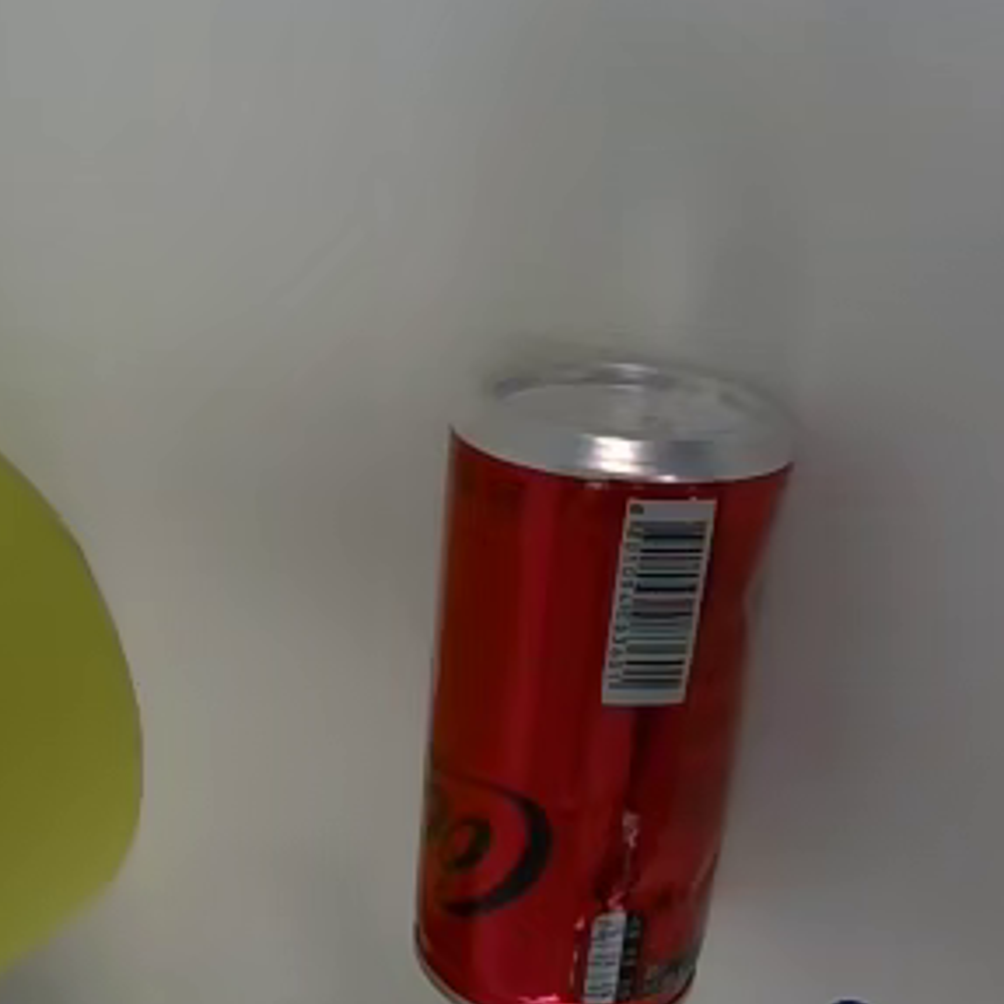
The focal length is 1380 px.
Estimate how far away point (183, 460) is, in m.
0.312
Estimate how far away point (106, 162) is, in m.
0.298
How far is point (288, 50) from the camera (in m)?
0.260
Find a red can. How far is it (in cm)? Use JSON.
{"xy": [599, 568], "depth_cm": 19.6}
